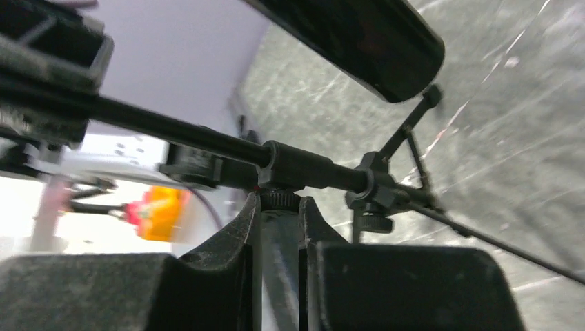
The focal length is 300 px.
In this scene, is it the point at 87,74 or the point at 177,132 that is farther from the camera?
the point at 177,132

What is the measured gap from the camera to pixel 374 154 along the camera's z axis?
204 millimetres

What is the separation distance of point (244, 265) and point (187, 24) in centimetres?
64.6

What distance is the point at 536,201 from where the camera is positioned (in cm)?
18.7

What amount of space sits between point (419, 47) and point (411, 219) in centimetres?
17.4

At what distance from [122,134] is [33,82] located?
0.400 meters

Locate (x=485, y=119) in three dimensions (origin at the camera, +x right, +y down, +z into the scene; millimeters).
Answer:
(141, -34, 224)

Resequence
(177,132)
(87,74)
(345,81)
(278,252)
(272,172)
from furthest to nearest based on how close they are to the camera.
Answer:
1. (278,252)
2. (345,81)
3. (272,172)
4. (177,132)
5. (87,74)

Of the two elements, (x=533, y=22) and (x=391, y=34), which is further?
(x=533, y=22)

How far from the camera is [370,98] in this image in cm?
33.2

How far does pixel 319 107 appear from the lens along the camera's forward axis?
1.353 feet

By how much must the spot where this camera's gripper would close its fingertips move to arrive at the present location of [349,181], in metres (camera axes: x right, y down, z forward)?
(0.035, -0.009, 0.023)

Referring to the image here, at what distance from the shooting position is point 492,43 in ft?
0.757

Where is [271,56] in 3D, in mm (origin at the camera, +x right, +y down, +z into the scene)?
(-52, -210, 586)

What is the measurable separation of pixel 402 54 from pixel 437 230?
167 millimetres

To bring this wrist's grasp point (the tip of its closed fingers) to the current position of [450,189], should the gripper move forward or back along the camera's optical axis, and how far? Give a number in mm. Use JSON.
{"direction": "forward", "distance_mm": 86}

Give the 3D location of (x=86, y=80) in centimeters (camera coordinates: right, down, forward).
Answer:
(-7.0, -2.8, 9.8)

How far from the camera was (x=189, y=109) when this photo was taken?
705 mm

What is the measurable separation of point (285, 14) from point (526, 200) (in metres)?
0.192

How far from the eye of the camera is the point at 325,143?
0.383 meters

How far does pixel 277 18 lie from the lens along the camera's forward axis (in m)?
0.104

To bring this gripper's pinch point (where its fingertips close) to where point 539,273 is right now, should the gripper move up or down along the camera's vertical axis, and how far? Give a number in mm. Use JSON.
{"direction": "down", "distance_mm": 47}

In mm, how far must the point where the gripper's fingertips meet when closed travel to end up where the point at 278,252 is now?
284

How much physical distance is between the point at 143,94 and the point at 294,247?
498mm

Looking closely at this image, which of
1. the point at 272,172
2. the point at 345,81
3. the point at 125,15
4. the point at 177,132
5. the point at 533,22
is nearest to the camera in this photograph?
the point at 177,132

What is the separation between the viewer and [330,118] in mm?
387

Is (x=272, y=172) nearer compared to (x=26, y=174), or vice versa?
(x=272, y=172)
